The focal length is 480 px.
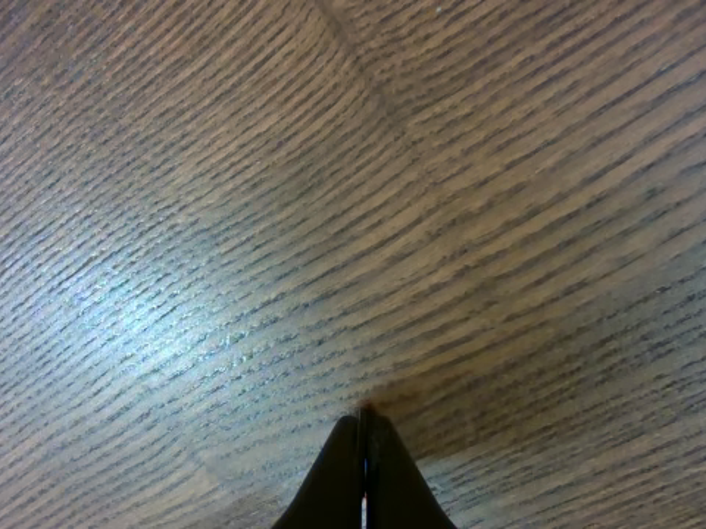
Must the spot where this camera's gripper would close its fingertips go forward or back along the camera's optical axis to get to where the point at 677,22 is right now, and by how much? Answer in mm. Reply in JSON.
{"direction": "back", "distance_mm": 19}

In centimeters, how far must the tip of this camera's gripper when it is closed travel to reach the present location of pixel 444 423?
1.6

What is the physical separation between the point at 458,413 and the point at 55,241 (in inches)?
3.75

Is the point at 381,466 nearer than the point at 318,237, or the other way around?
the point at 381,466

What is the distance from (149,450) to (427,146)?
9.2cm

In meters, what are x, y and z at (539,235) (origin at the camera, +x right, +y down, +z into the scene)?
(0.034, -0.005, 0.085)

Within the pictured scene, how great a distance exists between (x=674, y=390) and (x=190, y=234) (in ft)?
0.323

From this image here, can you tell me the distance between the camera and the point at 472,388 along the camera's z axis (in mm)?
93

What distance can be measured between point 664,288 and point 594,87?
0.037 meters

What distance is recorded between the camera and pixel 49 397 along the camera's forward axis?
0.115 meters

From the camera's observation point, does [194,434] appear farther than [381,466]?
Yes

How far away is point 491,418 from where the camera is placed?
93 mm

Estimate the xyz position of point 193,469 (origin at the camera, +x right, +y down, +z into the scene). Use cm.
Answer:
(-3.6, 4.7, 11.0)

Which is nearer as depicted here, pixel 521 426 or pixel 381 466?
pixel 381 466

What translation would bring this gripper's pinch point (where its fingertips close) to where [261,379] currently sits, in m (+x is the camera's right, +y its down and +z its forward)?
(-0.022, -0.010, 0.008)

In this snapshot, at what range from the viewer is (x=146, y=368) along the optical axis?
108mm

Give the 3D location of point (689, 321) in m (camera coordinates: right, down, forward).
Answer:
(0.060, 0.010, 0.082)

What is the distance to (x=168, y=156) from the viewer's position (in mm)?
99

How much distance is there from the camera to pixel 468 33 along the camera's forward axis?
82 millimetres

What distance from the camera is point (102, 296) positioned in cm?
10.7

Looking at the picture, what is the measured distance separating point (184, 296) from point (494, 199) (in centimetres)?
6.7

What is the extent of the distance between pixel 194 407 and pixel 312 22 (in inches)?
3.30

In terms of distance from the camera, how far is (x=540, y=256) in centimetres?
8.6

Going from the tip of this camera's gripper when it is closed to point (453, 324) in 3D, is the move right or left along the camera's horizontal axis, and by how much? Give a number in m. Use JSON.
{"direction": "right", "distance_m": 0.017}

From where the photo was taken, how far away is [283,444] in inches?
4.09
